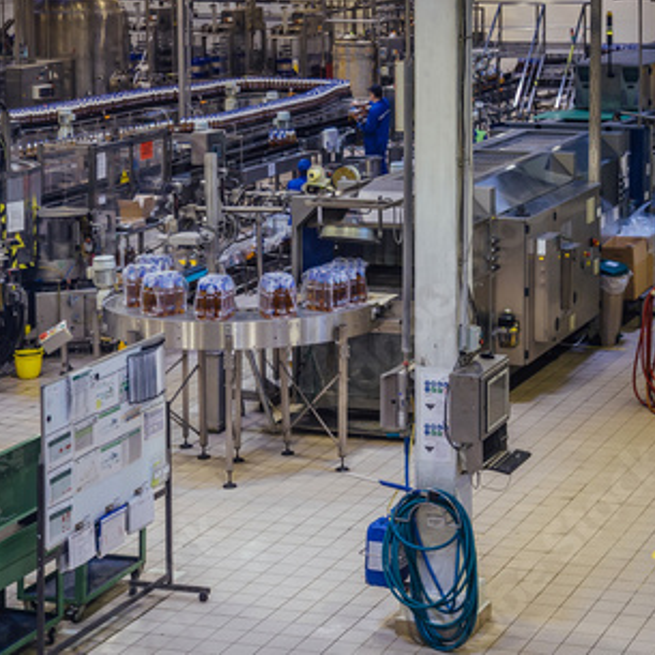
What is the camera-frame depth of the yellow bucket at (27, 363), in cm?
1396.9
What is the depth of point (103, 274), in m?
13.844
